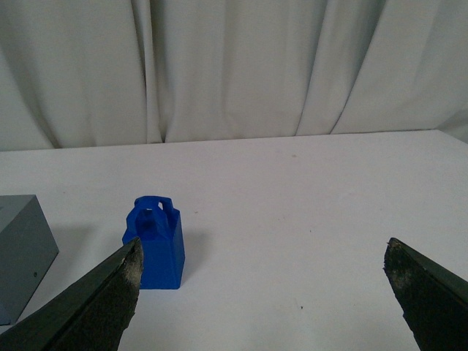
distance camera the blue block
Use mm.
271 millimeters
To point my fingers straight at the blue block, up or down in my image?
down
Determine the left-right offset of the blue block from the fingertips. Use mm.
80 millimeters left
